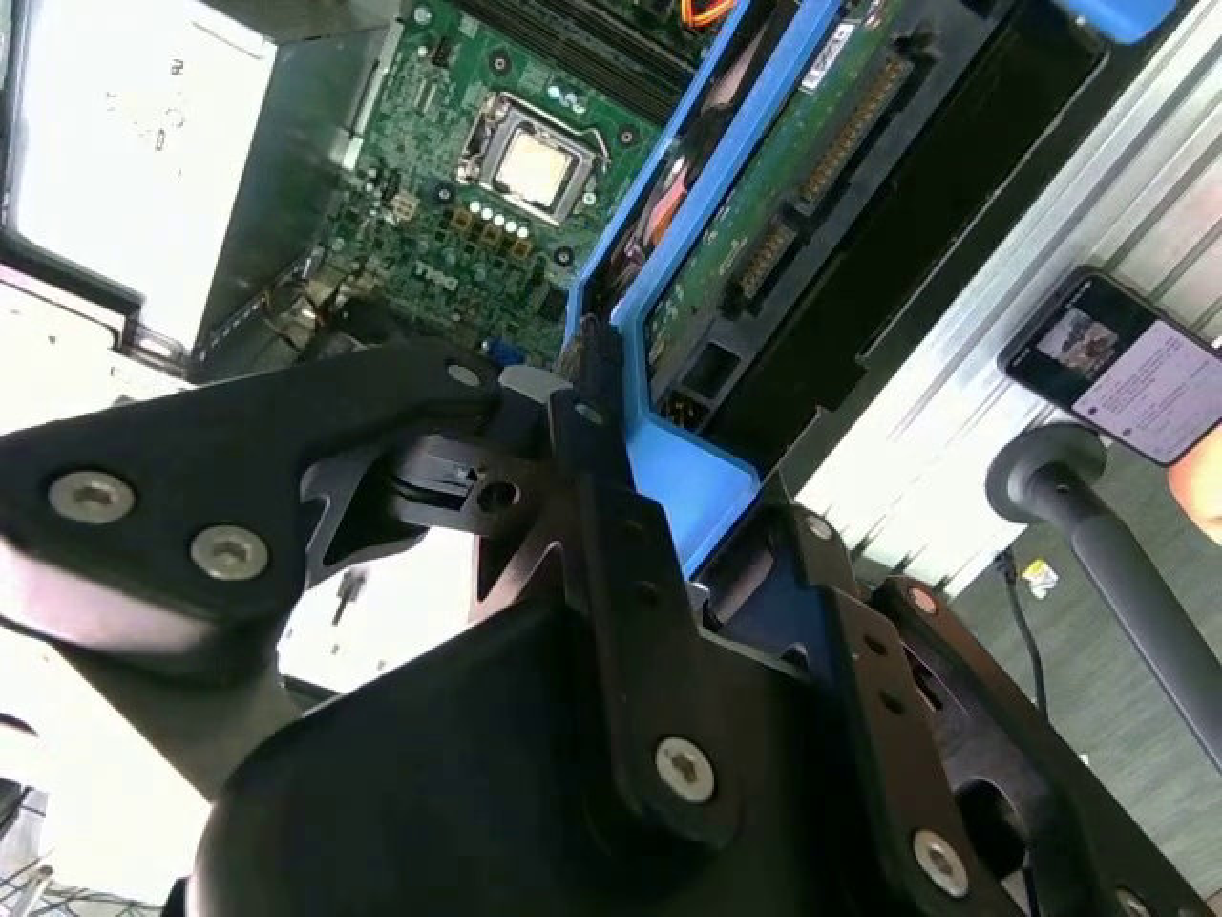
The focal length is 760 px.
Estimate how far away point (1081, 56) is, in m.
0.102
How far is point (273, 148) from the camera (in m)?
0.300
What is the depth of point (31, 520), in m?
0.061
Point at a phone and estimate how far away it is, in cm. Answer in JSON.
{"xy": [1096, 352], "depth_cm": 47.1}
